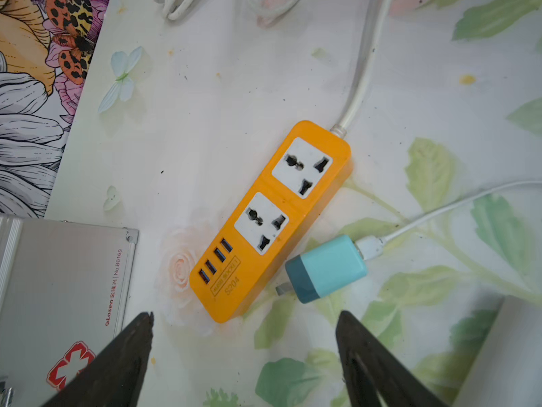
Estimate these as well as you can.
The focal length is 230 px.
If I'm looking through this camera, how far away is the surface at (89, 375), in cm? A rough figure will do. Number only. 6
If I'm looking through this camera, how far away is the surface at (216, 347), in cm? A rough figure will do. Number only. 20
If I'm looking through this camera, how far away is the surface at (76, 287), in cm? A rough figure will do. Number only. 19
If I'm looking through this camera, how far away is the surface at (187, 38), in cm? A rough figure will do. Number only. 30
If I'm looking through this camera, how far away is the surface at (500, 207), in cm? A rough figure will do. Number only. 16
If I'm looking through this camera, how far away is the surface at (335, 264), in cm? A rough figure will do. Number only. 15
